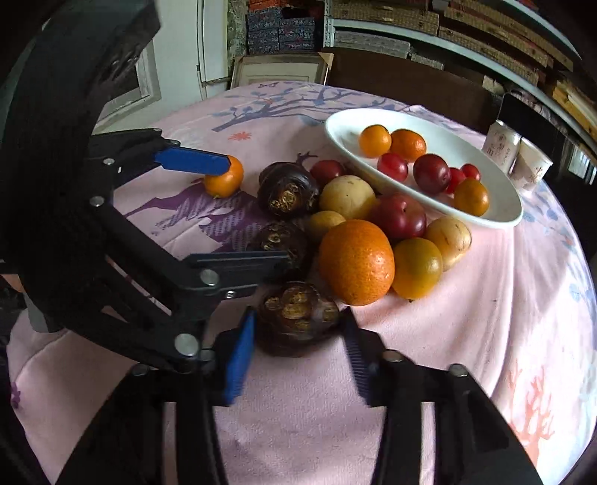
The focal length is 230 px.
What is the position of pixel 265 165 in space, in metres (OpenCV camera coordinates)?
(-0.037, -0.093, 0.227)

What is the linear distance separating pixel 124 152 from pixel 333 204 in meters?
0.15

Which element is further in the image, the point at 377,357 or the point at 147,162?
the point at 147,162

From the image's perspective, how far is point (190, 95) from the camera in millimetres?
1033

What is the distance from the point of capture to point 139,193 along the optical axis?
8.13 inches

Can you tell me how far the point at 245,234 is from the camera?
0.554ft

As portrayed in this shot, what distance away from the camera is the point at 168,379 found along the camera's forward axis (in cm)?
6.4

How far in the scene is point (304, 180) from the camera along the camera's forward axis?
15.6 cm

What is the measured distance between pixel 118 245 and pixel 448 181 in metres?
0.24

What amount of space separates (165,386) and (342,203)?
147 millimetres

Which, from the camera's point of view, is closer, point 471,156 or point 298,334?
point 298,334

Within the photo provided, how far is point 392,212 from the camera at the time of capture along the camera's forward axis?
0.459 feet

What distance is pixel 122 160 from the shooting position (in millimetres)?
97

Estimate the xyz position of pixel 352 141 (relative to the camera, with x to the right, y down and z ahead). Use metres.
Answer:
(0.064, -0.138, 0.252)

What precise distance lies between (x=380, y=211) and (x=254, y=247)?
8.6cm

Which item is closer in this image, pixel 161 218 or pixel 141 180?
pixel 161 218

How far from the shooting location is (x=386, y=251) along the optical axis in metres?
0.11
